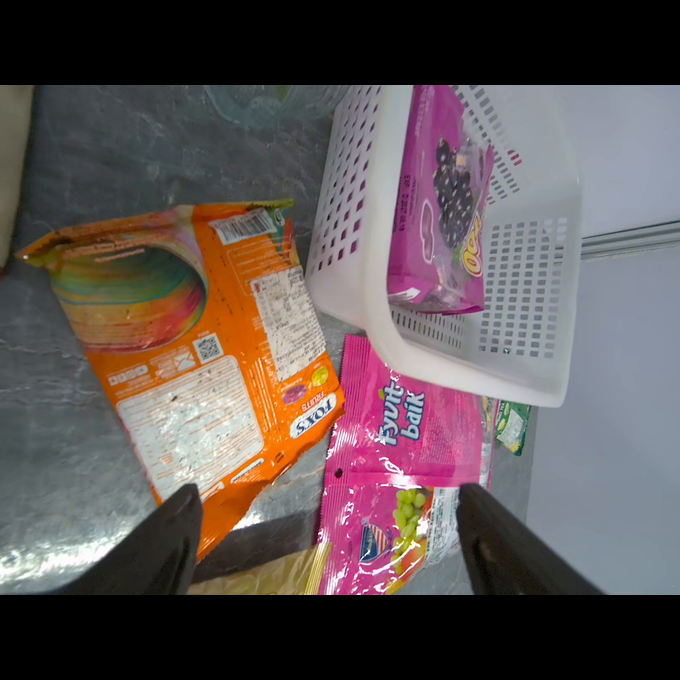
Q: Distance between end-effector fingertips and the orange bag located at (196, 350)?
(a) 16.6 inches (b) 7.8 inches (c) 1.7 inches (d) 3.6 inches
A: (d) 3.6 inches
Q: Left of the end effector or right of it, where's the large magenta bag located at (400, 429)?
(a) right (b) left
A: (a) right
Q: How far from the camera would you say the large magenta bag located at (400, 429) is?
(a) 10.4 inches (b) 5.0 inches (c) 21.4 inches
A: (a) 10.4 inches
